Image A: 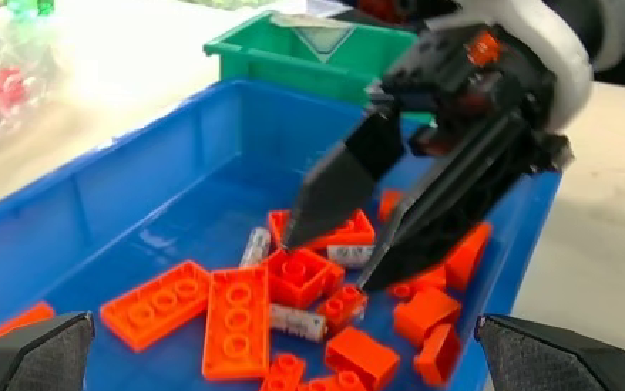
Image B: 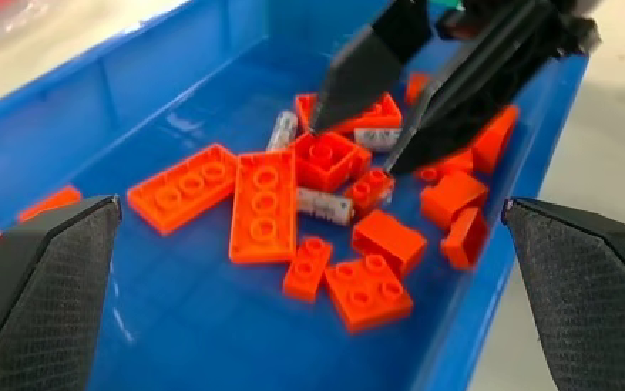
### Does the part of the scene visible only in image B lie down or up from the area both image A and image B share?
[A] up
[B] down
[B] down

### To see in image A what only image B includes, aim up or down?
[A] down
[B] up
[A] down

